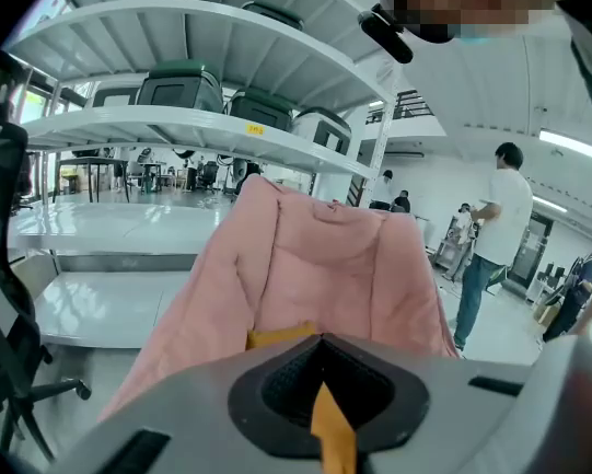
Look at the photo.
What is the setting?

It is a bright indoor workshop or lab with white shelving and a pale floor.

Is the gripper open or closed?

The gripper looks closed, but its jaws are only partly in view.

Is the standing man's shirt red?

No, it's white.

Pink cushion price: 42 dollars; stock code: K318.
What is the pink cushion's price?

42 dollars

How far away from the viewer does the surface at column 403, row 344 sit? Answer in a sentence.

The camera depth at the surface at column 403, row 344 is 33.8 centimeters.

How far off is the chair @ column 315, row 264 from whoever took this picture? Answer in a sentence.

The range from the camera to the chair @ column 315, row 264 is 52.7 centimeters.

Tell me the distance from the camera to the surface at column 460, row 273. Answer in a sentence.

The surface at column 460, row 273 sits 235.8 centimeters from the camera.

